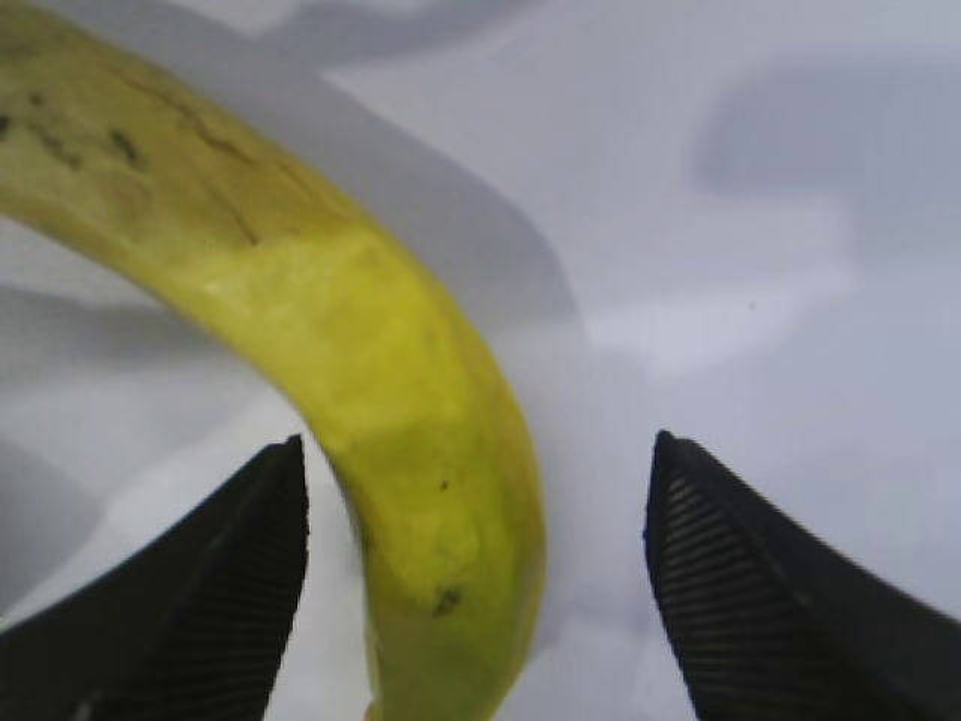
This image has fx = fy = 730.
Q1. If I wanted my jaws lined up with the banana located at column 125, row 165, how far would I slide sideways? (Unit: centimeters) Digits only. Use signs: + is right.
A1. -4.7

